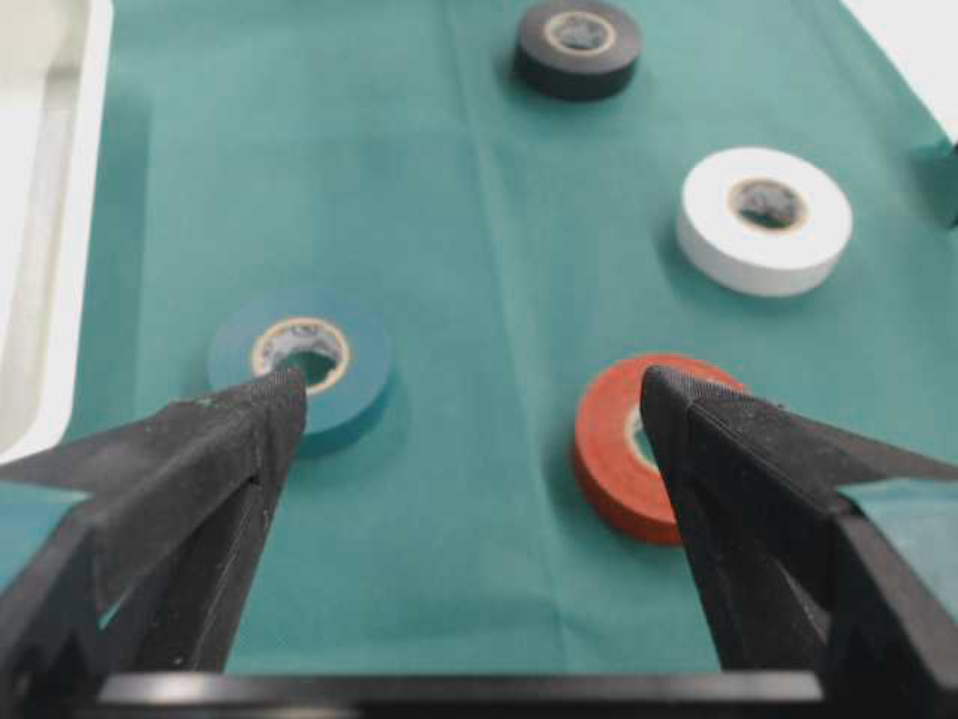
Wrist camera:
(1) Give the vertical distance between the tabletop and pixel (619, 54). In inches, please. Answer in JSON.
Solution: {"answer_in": 0.7}
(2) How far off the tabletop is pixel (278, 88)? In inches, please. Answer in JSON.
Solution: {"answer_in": 0.0}
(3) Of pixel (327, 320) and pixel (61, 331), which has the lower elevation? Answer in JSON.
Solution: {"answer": "pixel (327, 320)"}
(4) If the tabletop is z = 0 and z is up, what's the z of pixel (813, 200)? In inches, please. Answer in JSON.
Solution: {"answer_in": 0.7}
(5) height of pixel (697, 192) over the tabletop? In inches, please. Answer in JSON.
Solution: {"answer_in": 0.7}
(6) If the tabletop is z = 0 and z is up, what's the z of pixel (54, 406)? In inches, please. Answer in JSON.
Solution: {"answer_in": 1.7}
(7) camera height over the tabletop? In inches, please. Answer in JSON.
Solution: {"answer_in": 12.7}
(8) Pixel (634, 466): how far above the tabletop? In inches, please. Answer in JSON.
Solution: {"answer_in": 0.7}
